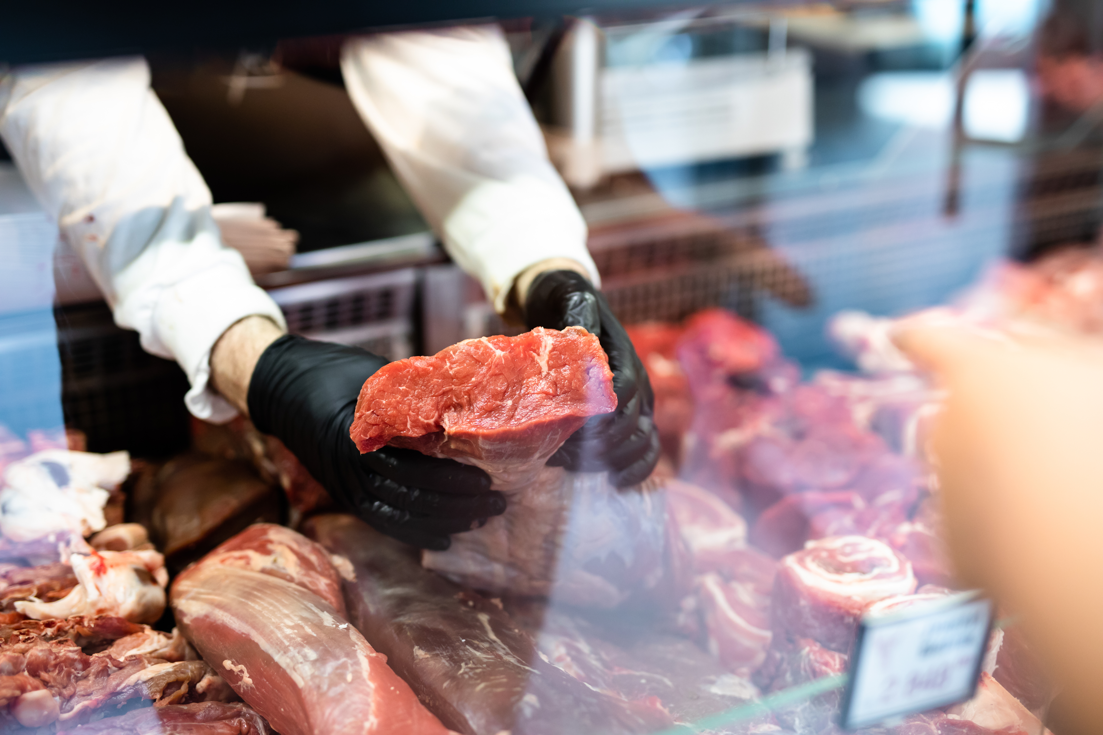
The physical width of the cut of red meat at (514,451) comes out to 5.7 inches.
The real width of the white chef jacket cuff at (198,324) is roughly 4.7 inches.
The black nitrile glove at (350,476) is roughly 3.7 inches across.
Of the black nitrile glove at (350,476) and the cut of red meat at (514,451), the one nearer the lens is the cut of red meat.
